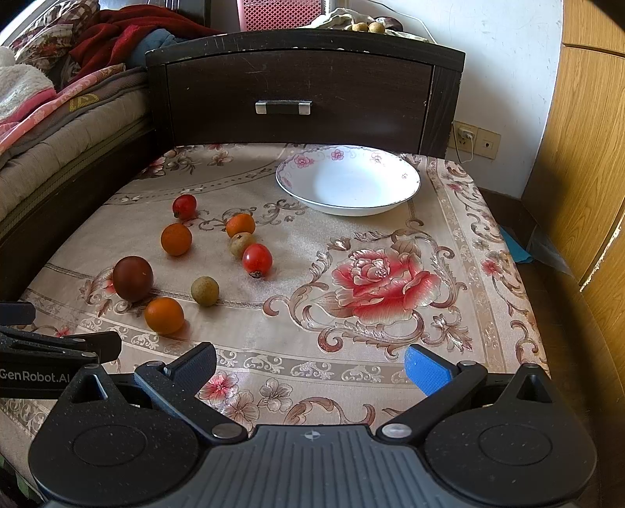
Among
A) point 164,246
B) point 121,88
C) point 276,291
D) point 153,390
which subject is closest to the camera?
point 153,390

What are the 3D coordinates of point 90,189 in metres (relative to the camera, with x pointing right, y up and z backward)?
(-0.369, 0.142, -0.357)

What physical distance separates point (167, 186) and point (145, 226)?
105 millimetres

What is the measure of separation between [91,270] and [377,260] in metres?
0.329

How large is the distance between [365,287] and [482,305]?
0.376ft

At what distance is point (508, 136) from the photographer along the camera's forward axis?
691 mm

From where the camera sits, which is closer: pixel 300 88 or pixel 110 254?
pixel 110 254

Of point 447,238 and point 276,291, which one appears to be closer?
point 276,291

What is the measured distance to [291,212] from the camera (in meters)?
0.349

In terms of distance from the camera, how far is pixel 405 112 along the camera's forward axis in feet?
1.294

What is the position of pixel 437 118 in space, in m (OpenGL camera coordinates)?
(0.199, 0.253, -0.388)

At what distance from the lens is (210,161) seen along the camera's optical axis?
1.495ft

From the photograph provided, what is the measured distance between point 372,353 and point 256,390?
91 mm

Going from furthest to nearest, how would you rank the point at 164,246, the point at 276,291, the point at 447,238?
the point at 447,238 > the point at 164,246 > the point at 276,291

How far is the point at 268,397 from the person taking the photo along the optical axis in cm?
18.8

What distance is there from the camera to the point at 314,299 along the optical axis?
0.829 ft

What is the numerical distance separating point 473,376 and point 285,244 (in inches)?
9.85

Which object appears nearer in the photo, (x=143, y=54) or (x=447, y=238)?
(x=447, y=238)

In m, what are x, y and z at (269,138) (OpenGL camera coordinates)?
(-0.078, 0.239, -0.462)

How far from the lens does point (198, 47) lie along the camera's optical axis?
34.8cm

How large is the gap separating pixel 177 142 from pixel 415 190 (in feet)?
1.486

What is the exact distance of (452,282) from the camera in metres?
0.260

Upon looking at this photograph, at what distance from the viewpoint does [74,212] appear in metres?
0.329
